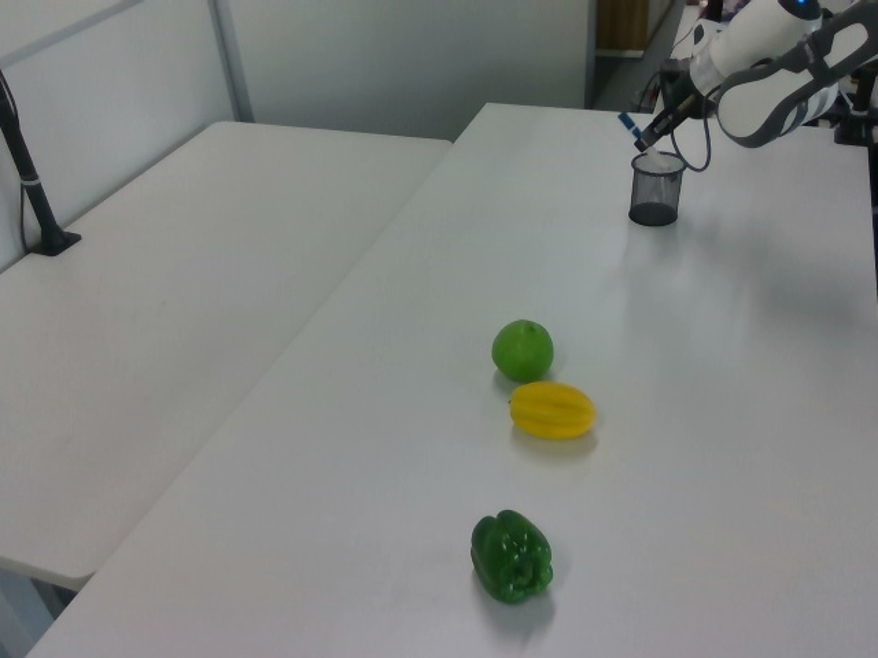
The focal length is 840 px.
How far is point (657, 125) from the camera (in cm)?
128.8
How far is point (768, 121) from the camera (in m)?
1.060
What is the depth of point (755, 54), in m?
1.125
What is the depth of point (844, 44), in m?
0.962
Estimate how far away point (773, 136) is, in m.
1.076
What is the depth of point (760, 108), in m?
1.056
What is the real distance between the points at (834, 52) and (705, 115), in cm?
30.1
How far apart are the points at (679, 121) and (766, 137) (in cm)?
24.0
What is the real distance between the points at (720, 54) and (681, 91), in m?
0.095
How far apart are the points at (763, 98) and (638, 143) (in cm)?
33.7
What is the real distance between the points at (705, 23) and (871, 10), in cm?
32.5
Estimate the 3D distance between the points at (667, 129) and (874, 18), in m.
0.418
